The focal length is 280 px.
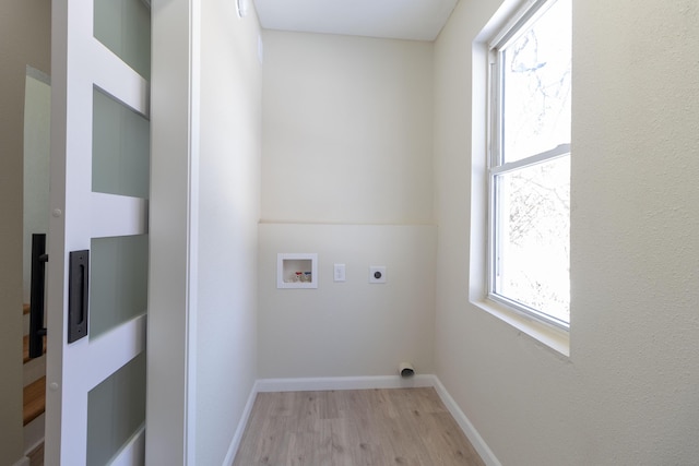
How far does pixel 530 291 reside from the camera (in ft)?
4.50

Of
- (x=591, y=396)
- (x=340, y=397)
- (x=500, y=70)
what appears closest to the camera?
(x=591, y=396)

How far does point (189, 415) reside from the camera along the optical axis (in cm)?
99

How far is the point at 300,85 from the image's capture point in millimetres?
2221

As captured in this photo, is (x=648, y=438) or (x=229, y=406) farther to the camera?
(x=229, y=406)

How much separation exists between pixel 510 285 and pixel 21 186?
2.37 m

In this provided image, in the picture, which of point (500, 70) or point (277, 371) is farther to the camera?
point (277, 371)

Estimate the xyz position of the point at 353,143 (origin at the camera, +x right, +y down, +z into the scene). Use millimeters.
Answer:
(31, -715, 2266)

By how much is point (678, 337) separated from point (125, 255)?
5.00 feet

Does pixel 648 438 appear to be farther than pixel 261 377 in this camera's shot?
No

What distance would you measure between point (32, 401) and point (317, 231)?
1.68 metres

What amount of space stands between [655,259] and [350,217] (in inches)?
68.7

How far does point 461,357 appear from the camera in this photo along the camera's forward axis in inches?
70.0

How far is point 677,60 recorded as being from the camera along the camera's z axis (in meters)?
0.69

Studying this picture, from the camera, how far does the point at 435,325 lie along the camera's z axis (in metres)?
2.22

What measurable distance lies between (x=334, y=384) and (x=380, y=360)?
39 cm

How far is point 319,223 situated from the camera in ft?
7.18

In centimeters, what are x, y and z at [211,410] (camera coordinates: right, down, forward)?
(-59, 77, 122)

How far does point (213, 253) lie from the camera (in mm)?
1245

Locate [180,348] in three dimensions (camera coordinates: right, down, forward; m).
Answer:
(-0.57, 0.39, 0.97)

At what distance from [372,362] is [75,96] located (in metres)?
2.18

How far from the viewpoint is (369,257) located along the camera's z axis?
2203mm

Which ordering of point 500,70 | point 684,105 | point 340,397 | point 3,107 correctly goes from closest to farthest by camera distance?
point 684,105 → point 3,107 → point 500,70 → point 340,397
